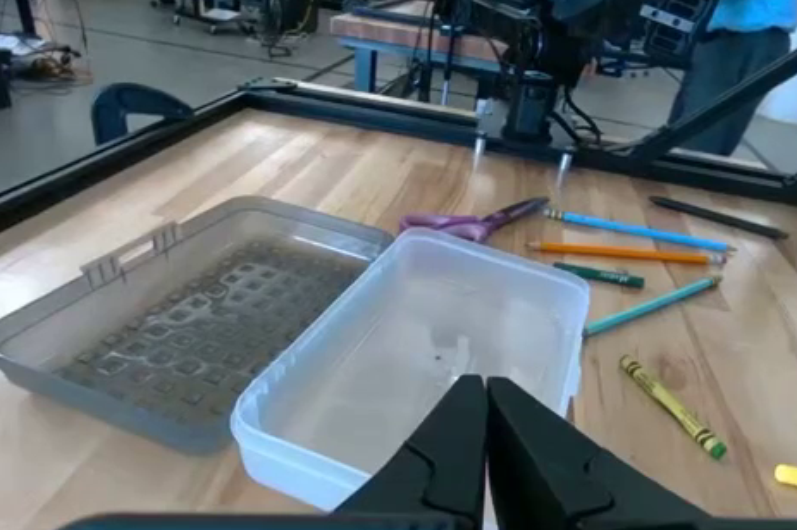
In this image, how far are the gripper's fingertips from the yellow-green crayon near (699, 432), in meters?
Around 0.242 m
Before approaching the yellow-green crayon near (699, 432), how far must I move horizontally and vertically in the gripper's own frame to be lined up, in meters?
Right 0.132 m, then down 0.113 m
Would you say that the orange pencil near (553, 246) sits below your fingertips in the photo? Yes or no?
No
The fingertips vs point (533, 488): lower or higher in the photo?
Higher
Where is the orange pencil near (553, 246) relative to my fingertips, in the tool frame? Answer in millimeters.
Right 85 mm, then down 58 mm, then forward 375 mm
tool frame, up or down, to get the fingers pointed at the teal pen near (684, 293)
Down
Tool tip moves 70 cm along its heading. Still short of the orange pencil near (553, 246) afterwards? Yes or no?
No
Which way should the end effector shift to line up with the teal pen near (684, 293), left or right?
Right
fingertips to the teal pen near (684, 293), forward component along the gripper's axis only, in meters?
Around 0.319 m
